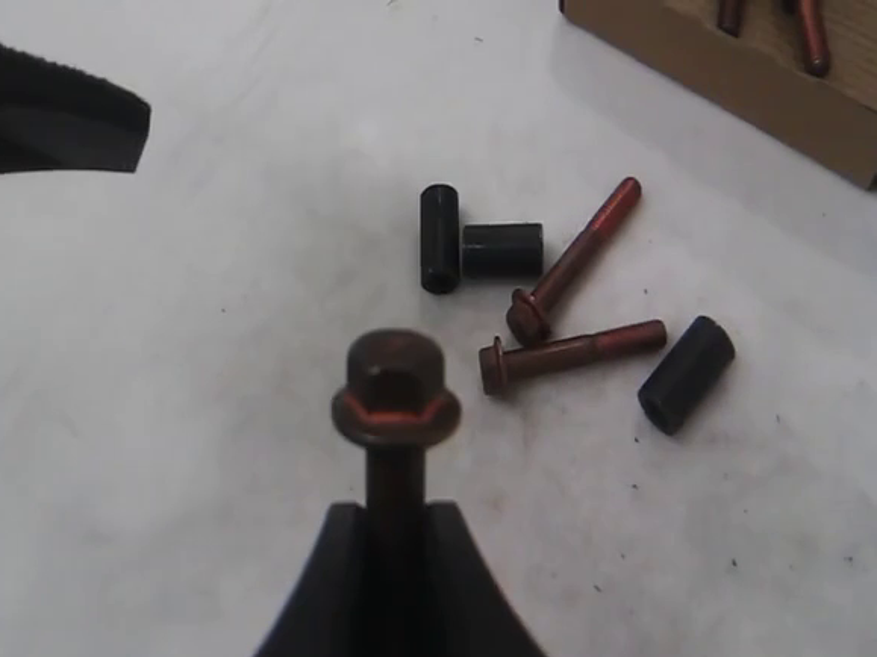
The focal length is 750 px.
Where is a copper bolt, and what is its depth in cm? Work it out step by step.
Location: (502, 367)
Edge pixels: (481, 370), (659, 321)
Size in pixels = sqrt((659 - 481)^2 + (370 - 321)^2) = 185 px
True size ≈ 6.3 cm
Distance from the camera = focal length * true size / size in pixels = 750 * 6.3 / 185 = 25.5 cm
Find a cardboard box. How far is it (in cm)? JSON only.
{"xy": [753, 74], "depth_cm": 27.0}
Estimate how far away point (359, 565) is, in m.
0.101
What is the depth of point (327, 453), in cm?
26.8
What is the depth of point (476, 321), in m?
0.276
